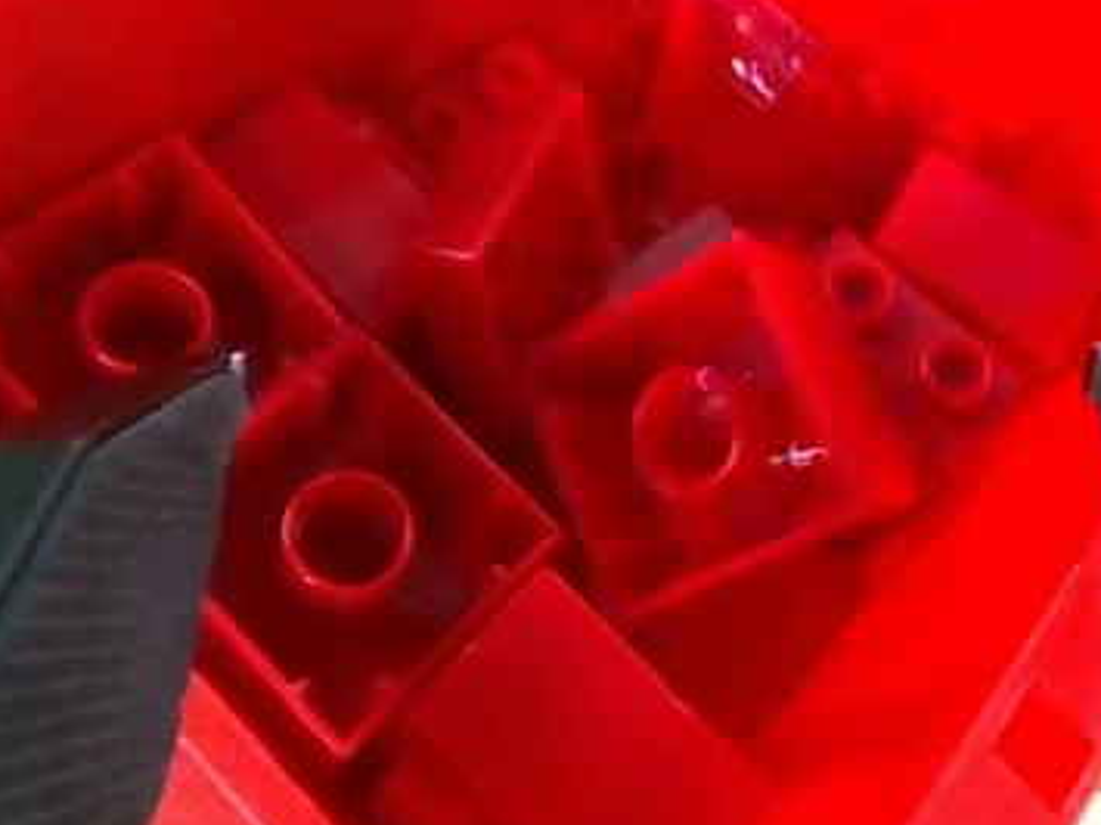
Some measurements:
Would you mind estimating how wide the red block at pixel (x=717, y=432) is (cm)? 3.8 cm
